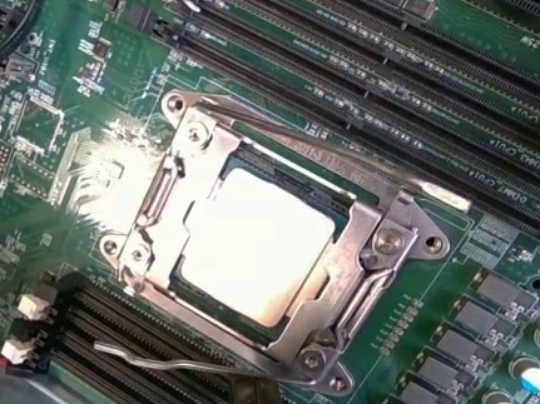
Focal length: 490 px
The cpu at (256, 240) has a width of 0.043 m.
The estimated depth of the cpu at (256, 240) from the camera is 0.159 m.
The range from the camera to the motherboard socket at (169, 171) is 0.163 m.
